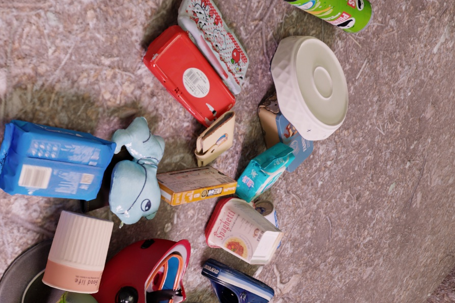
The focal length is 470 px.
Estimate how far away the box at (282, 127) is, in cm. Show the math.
Endpoints: (259, 105), (303, 161)
Physical size: about 14.7 cm
Apparent size = sqrt((303 - 259)^2 + (161 - 105)^2) = 71 px
Distance from the camera = focal length * physical size / apparent size = 470 * 14.7 / 71 = 97.3 cm
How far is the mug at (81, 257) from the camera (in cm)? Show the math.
Endpoints: (86, 215), (67, 291)
Physical size: about 11.8 cm
Apparent size = sqrt((86 - 67)^2 + (291 - 215)^2) = 78 px
Distance from the camera = focal length * physical size / apparent size = 470 * 11.8 / 78 = 71.1 cm
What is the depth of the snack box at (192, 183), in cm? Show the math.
Endpoints: (160, 194), (235, 180)
Physical size: about 13.4 cm
Apparent size = sqrt((235 - 160)^2 + (194 - 180)^2) = 76 px
Distance from the camera = focal length * physical size / apparent size = 470 * 13.4 / 76 = 82.9 cm
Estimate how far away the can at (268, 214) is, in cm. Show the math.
Endpoints: (254, 204), (278, 225)
Physical size: about 7.5 cm
Apparent size = sqrt((278 - 254)^2 + (225 - 204)^2) = 32 px
Distance from the camera = focal length * physical size / apparent size = 470 * 7.5 / 32 = 110.2 cm
